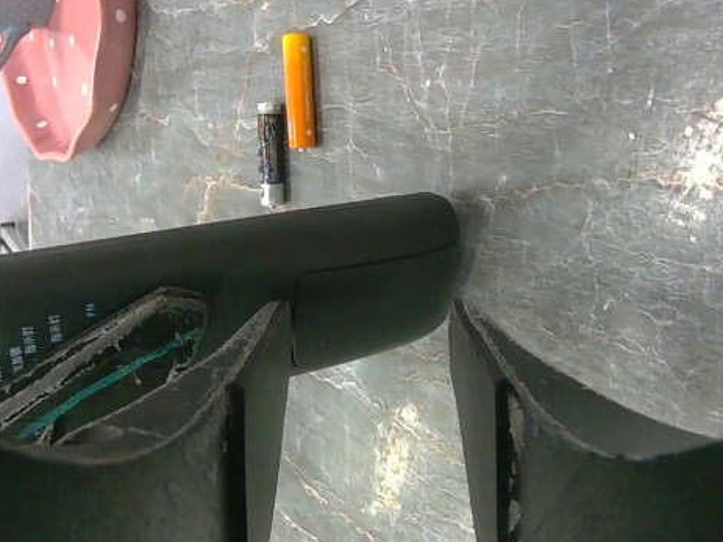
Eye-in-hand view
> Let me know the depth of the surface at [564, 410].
Seen from the camera, the surface at [564, 410] lies at a depth of 8.3 cm.
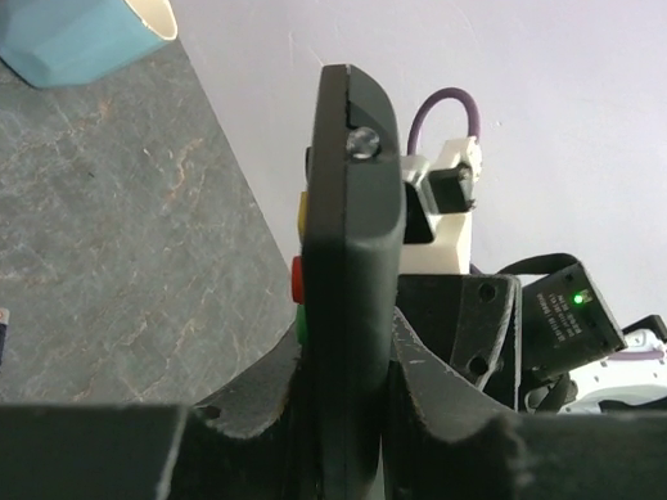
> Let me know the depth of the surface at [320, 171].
Seen from the camera, the surface at [320, 171] lies at a depth of 7.5 cm.
